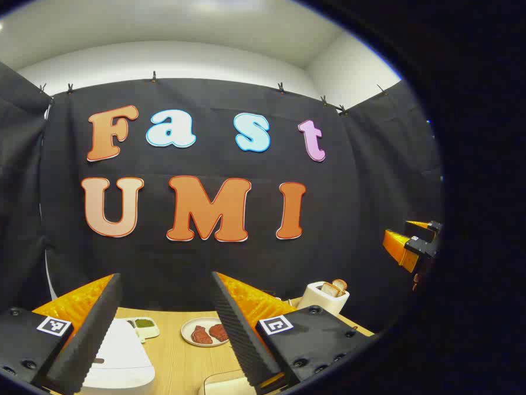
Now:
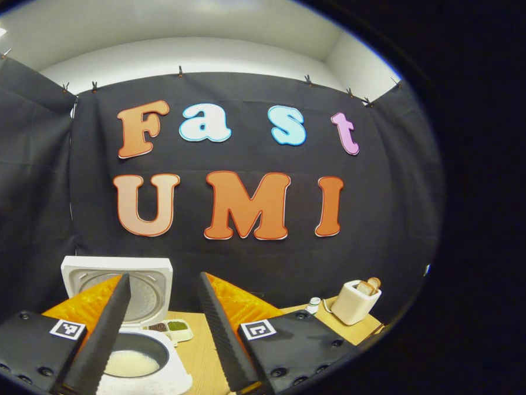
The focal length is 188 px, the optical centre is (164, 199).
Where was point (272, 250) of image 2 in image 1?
[232, 252]
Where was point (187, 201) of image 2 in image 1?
[150, 204]
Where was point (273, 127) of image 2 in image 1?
[238, 134]
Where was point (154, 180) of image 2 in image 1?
[119, 183]
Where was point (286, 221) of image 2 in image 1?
[246, 224]
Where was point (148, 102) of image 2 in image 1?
[119, 107]
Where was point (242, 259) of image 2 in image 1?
[203, 260]
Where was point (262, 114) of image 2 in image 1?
[228, 121]
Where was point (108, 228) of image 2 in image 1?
[76, 229]
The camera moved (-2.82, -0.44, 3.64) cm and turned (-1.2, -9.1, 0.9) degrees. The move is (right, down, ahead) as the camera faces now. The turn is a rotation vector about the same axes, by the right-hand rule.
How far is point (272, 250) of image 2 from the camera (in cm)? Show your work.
Match in image 1: (232, 252)
Lens distortion: too large to triangulate
Estimated depth ≈ 67.7 cm
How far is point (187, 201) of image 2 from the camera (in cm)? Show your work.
Match in image 1: (150, 204)
Lens distortion: small
Without the rotation = (150, 204) rotated by (1.2, 9.1, -0.9) degrees = (180, 200)
Parallax in x = 180 − 187 = -7 px, too small to triangulate
Estimated depth ≈ 79.9 cm
